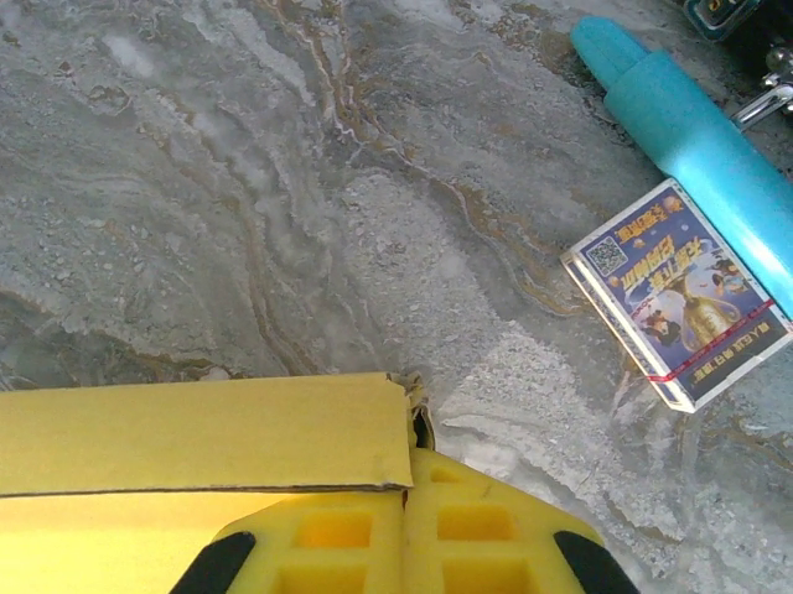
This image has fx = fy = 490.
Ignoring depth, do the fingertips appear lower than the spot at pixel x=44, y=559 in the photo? No.
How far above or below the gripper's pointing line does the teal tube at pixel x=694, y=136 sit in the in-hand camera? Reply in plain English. The teal tube at pixel x=694, y=136 is 4.6 centimeters up.
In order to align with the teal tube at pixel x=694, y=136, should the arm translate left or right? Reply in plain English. Right, that's it.
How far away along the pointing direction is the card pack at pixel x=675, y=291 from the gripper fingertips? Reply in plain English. Roughly 12.3 centimeters.
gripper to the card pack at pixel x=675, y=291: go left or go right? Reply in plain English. Going by the photo, right.
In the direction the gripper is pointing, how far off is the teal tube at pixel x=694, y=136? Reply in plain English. That'd be 14.9 centimeters.
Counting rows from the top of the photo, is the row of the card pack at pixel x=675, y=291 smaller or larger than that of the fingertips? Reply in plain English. The row number is smaller for the card pack at pixel x=675, y=291.
